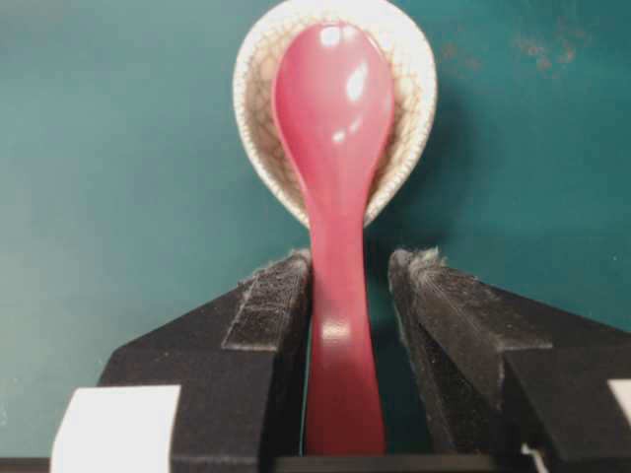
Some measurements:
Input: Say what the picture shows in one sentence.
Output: A glossy pinkish-red spoon lies between two dark gripper fingers, with its bowl over a small cream dish on a teal surface.
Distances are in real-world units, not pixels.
Input: Next, the distance between the spot at (626, 309) and the spot at (156, 152).
Output: 15.7 cm
Input: I need the actual distance from the spot at (531, 122) to the speckled beige dish located at (406, 88), not the on-screen one.
Output: 5.0 cm
Input: What distance separates the speckled beige dish located at (406, 88) from the camera?
Output: 20.2 cm
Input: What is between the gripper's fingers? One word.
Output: Spoon
Input: Between the spot at (626, 309) and the spot at (178, 115), what's closest to the camera?
Output: the spot at (626, 309)
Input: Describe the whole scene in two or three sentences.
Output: Two dark, worn gripper fingers reach in from the bottom of the view, on either side of a shiny pinkish-red spoon. The spoon's bowl is over a small, rounded cream dish with a crackled pattern that narrows toward the gripper. The surface behind is teal, with some faint reddish marks near the top right.
